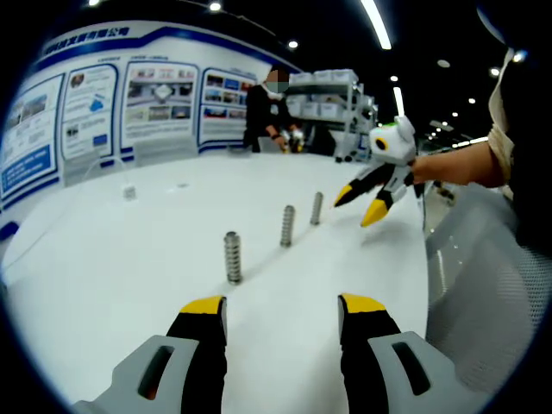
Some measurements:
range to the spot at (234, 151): 41.3 in
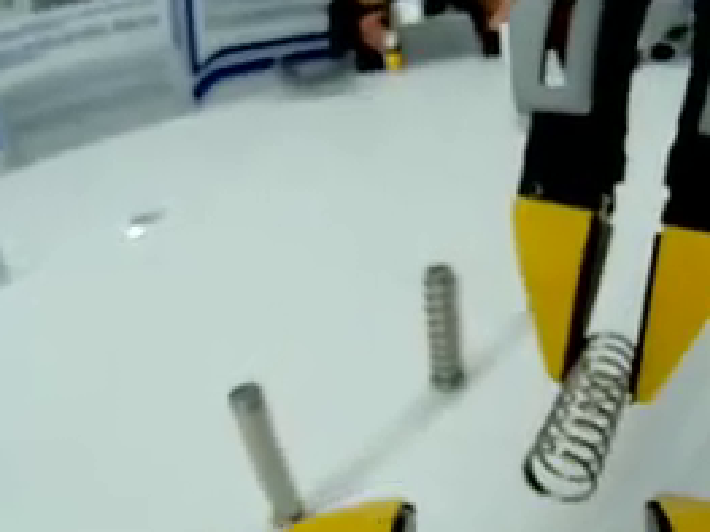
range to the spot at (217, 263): 16.5 in
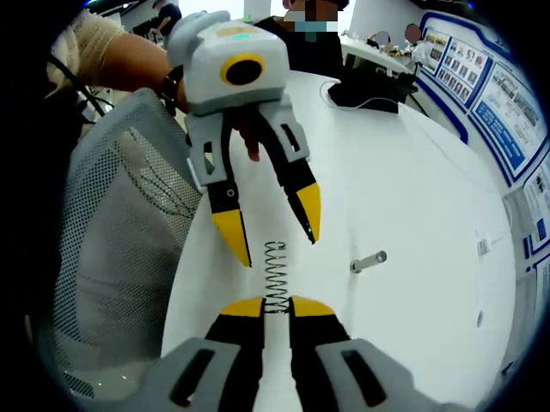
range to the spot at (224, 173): 4.9 in
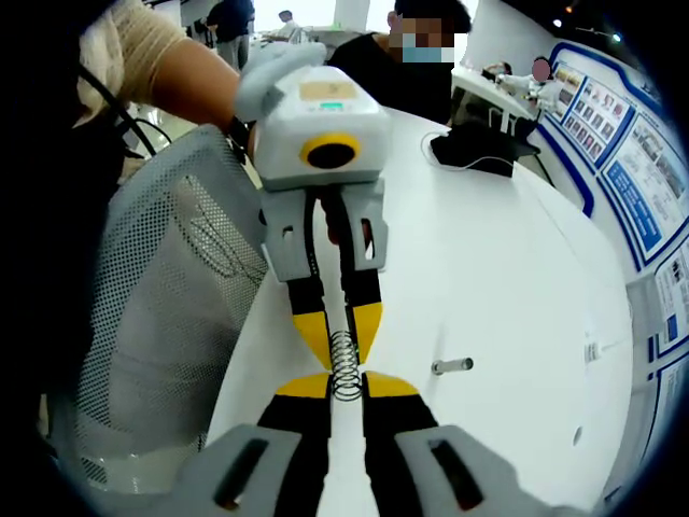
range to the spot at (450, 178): 14.5 in
